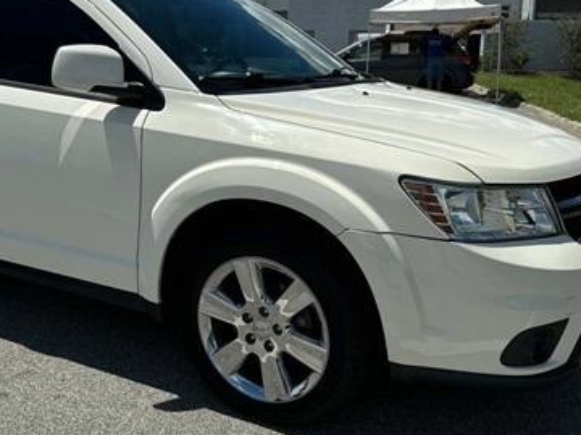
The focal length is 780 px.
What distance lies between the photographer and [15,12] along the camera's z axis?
3.55 meters

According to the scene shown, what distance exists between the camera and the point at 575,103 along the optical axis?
673 inches

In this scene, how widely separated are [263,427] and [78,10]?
1.96 metres

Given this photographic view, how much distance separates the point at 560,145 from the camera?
3.18 metres

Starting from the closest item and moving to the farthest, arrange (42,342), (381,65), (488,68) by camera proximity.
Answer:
(42,342)
(381,65)
(488,68)

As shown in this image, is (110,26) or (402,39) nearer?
(110,26)

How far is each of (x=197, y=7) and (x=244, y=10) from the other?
0.40 meters

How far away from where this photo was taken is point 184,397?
130 inches

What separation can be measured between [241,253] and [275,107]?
597mm

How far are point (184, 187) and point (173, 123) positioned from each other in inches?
10.6

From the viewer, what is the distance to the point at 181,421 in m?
3.10

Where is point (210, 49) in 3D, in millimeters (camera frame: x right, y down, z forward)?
(-359, -754, 3461)

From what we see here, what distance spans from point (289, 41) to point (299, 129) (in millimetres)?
1339

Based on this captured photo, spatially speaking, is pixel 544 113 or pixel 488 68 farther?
pixel 488 68

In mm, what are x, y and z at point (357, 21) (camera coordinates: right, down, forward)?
(3527, -10465, 42005)

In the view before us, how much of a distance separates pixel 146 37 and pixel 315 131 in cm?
91

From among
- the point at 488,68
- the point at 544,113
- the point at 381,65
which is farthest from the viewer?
the point at 488,68

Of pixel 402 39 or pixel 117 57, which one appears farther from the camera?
pixel 402 39

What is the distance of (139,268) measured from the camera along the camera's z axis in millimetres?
3208

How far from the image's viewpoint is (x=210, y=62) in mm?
3358

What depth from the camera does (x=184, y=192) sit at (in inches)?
118

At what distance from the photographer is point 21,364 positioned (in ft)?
11.5

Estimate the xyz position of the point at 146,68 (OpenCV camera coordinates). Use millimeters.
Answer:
(-598, -618, 3179)
